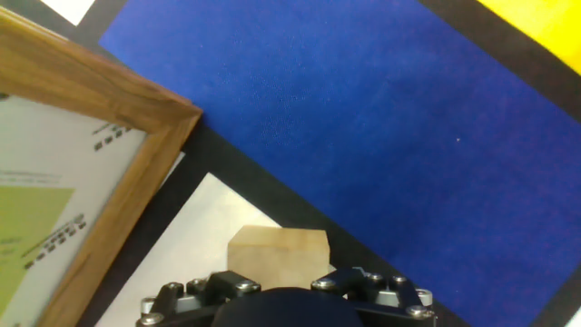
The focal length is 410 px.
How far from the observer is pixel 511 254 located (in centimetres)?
28.9

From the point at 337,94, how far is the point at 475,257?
0.151m

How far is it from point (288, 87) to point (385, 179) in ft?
0.312

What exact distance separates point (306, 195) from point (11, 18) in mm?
199

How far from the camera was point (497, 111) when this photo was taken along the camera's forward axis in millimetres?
287

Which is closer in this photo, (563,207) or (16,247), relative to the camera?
(16,247)

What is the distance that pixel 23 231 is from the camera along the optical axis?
0.720 feet

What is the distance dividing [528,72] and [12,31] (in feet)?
0.980

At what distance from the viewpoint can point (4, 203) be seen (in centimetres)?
19.8

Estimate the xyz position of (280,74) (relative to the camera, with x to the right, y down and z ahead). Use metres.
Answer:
(-0.009, -0.061, 0.292)

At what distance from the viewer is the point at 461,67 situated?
0.943ft

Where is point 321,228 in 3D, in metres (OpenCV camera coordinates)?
(0.020, 0.049, 0.294)

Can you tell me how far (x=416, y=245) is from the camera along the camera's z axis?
0.291m

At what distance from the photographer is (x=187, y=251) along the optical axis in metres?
0.298

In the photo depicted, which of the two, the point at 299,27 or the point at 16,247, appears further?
the point at 299,27

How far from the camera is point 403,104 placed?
29.0 centimetres

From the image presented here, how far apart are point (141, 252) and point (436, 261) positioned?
21.2cm

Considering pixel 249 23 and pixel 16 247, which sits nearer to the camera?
pixel 16 247

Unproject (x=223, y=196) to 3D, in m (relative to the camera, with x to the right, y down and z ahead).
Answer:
(-0.050, 0.027, 0.296)

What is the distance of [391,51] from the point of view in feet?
0.948

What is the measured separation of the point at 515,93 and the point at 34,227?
313 mm
